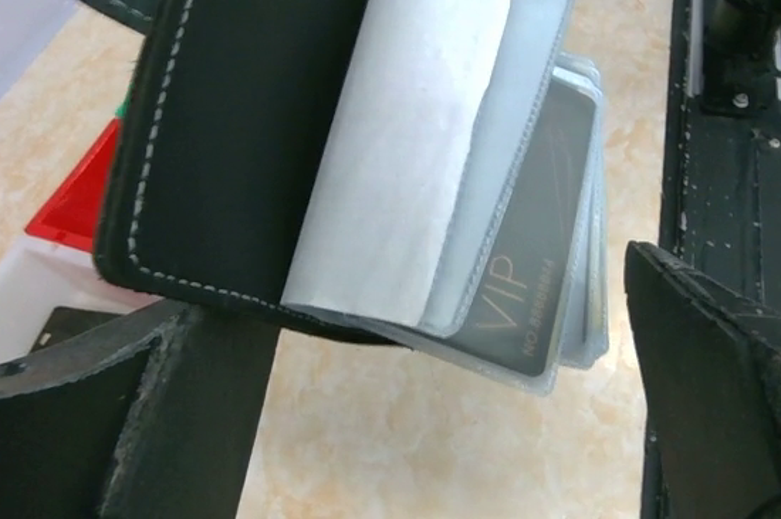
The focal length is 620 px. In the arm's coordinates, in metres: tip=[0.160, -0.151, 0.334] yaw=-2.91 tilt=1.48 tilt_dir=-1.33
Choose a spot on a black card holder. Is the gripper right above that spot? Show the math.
Black card holder: at (250, 40)
Spot straight below the gripper: (523, 480)
Gap right in the picture: about -0.026 m
Gap up in the picture: about 0.011 m
Picture right, in the arm's axes = (cos(yaw), sin(yaw)) = (cos(-2.91), sin(-2.91)) = (-0.973, -0.230)
Picture up, in the arm's axes = (-sin(yaw), cos(yaw)) = (0.230, -0.973)
Move = gap right * picture right + gap up * picture up = -0.026 * (-0.973, -0.230) + 0.011 * (0.230, -0.973) = (0.028, -0.005) m
Target = tip + move = (0.160, -0.151) + (0.028, -0.005) = (0.188, -0.156) m
Length of the move = sqrt(0.028^2 + (-0.005)^2) = 0.028 m
Lined up (within 0.02 m)? 0.028 >= 0.02, so no
